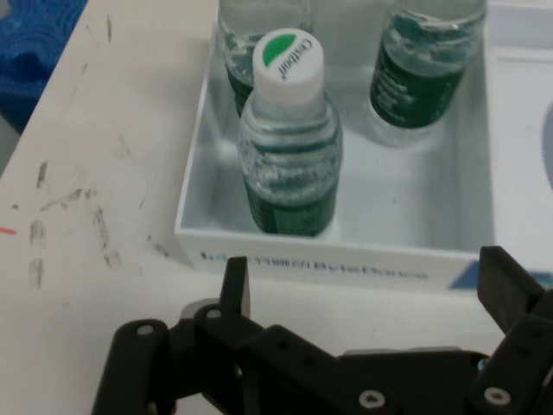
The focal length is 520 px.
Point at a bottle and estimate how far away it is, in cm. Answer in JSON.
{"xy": [290, 127], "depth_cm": 25.3}
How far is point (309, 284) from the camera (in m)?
0.374
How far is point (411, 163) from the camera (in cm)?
40.7
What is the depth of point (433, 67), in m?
0.323
